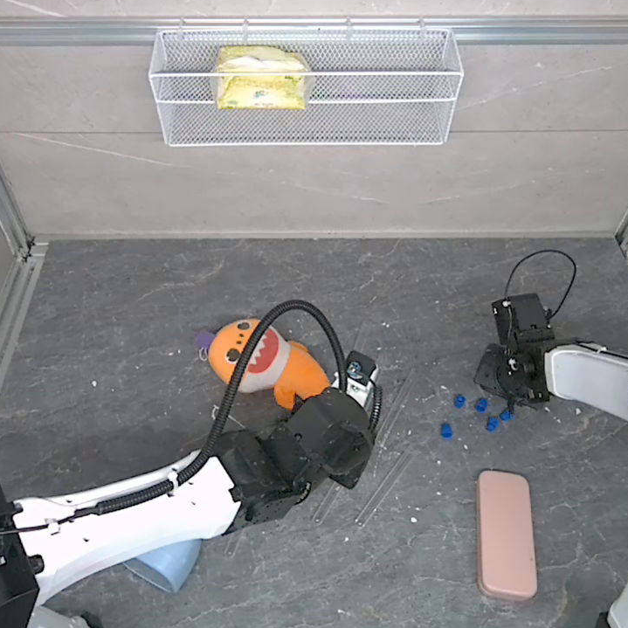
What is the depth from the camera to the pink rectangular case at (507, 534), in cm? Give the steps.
Real size ~ 16.5 cm
Edge pixels: (507, 471), (507, 596)
Apparent size = 596 - 471 = 125 px
Focal length ~ 640 px
Distance = focal length * real size / apparent size = 640 * 16.5 / 125 = 84.5 cm
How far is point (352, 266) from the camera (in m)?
1.192
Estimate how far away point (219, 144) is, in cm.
109.8
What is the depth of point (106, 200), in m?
1.203
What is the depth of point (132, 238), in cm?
125.7
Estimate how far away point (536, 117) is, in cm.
106.5
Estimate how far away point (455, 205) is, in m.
1.213
